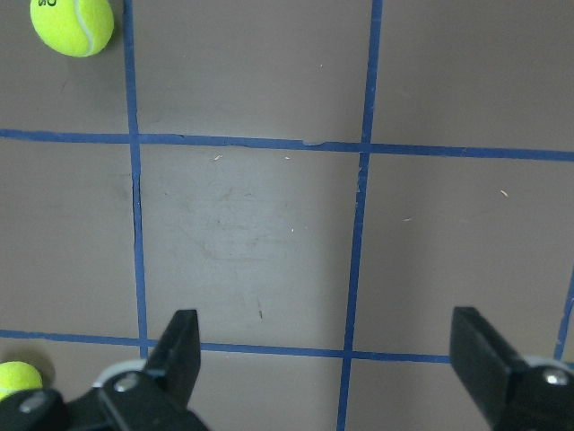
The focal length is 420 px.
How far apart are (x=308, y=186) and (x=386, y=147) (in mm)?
88

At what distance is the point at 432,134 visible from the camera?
419 millimetres

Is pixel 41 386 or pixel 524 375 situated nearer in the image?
pixel 524 375

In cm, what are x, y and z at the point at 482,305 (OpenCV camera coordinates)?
(20.8, 10.1, 46.3)

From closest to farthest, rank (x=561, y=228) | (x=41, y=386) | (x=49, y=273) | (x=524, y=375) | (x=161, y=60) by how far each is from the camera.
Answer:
1. (x=524, y=375)
2. (x=161, y=60)
3. (x=561, y=228)
4. (x=49, y=273)
5. (x=41, y=386)

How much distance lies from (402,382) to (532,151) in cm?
29.2

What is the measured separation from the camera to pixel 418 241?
44.7 centimetres

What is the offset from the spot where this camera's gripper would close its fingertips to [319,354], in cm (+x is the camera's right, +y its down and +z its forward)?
(1.8, 12.3, 32.5)

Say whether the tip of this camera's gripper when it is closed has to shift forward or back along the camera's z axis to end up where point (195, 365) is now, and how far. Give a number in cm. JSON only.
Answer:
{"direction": "back", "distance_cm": 2.0}

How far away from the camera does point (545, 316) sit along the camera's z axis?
463mm

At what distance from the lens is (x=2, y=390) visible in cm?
45.4

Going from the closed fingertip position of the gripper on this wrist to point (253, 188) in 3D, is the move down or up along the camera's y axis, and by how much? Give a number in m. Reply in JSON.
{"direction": "up", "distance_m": 0.066}

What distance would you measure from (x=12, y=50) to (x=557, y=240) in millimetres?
589

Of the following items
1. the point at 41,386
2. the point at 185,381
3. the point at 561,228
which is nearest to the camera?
the point at 185,381

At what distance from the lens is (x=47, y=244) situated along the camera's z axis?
46.2 centimetres

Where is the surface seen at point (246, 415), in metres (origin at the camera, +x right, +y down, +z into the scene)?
(-0.059, 0.244, 0.509)

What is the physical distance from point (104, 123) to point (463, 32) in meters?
0.36

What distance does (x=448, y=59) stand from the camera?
1.316 feet

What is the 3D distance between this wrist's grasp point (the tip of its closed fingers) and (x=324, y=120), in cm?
29.2

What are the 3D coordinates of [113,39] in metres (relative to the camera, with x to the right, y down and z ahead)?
(-0.176, -0.170, 0.407)

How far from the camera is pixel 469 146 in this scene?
421 mm

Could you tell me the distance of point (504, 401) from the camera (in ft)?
0.34

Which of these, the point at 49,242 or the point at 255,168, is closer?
the point at 255,168

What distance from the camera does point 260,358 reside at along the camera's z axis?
1.603 feet

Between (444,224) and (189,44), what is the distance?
12.40 inches

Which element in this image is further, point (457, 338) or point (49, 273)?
point (49, 273)

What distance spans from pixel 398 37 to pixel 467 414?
432 millimetres
